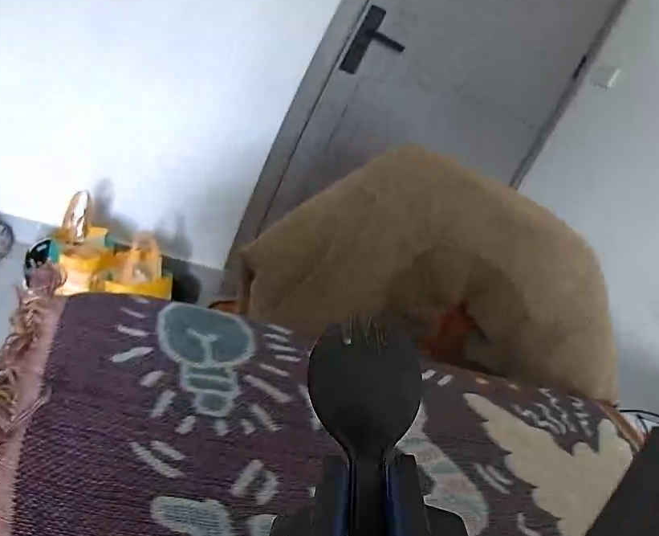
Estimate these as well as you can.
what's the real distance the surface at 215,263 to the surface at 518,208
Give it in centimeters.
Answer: About 122.0 cm.
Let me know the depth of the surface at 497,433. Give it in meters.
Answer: About 0.407 m.
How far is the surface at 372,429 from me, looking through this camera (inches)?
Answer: About 4.8 in.
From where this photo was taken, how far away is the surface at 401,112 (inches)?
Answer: About 60.5 in.
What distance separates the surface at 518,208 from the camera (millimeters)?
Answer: About 684 mm.
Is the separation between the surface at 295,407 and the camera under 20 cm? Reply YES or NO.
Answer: NO.
